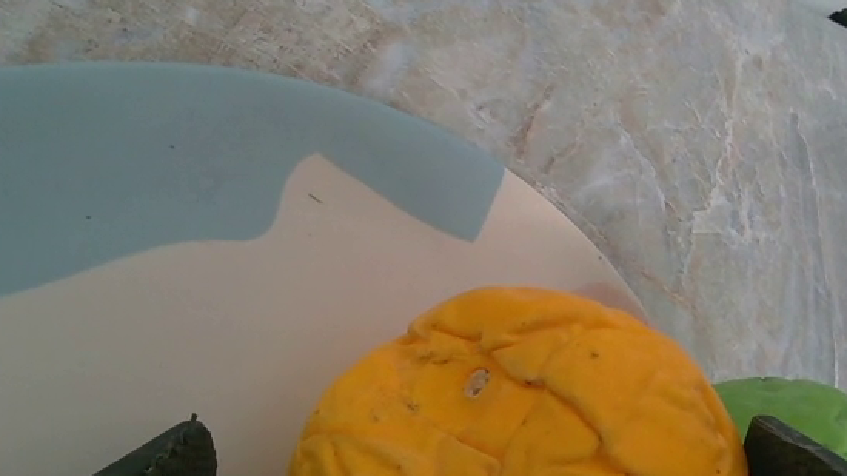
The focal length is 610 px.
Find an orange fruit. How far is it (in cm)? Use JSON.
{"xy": [525, 455], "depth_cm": 7.7}
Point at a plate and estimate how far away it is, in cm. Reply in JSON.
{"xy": [204, 236], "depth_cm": 11.1}
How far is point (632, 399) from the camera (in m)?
0.08
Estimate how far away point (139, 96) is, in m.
0.11
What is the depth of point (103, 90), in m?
0.11
